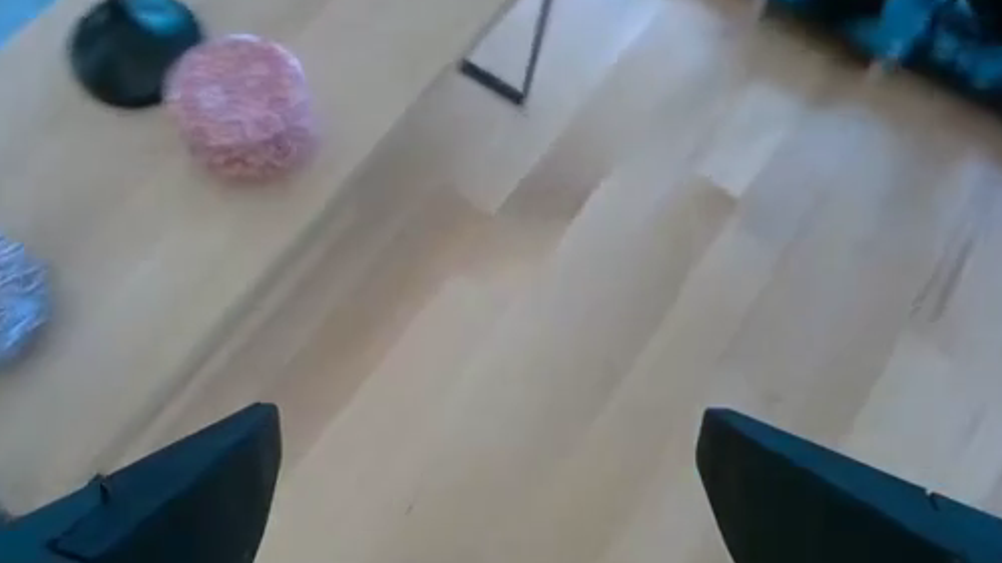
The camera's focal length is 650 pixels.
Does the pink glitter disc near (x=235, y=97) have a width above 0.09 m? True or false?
false
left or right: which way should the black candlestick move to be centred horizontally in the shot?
right
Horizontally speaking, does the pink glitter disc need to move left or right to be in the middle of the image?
right
